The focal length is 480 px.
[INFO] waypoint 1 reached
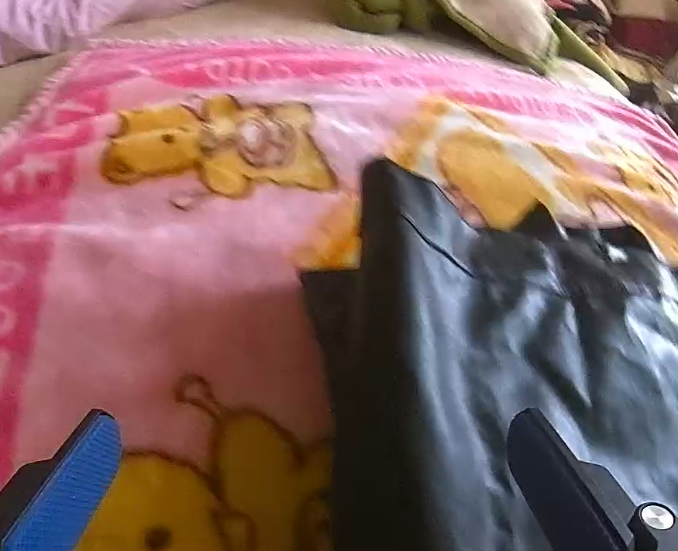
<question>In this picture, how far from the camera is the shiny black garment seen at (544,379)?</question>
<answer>22.4 centimetres</answer>
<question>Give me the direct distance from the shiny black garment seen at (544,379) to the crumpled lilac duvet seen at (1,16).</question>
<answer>75.4 centimetres</answer>
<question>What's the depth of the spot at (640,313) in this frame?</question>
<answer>26.9 centimetres</answer>
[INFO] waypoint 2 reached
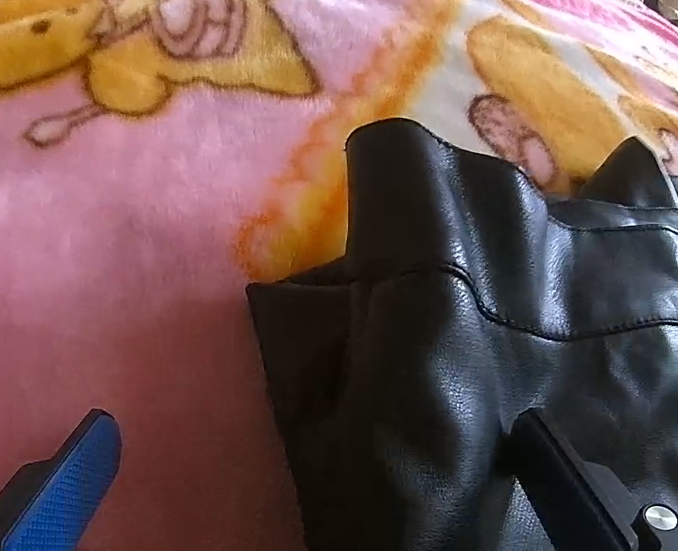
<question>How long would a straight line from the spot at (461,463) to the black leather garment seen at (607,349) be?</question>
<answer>6.5 centimetres</answer>
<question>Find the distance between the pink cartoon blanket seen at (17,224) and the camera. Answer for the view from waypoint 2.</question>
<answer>13.8 centimetres</answer>
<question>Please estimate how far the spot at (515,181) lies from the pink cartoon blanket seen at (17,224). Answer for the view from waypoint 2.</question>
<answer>16.3 centimetres</answer>
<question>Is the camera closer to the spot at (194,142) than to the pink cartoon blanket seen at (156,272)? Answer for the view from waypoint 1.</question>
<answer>No</answer>
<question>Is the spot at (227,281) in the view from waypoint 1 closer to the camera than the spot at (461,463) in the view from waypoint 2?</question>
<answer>No</answer>
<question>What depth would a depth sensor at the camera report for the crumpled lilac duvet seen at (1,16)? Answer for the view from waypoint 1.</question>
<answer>47.2 centimetres</answer>
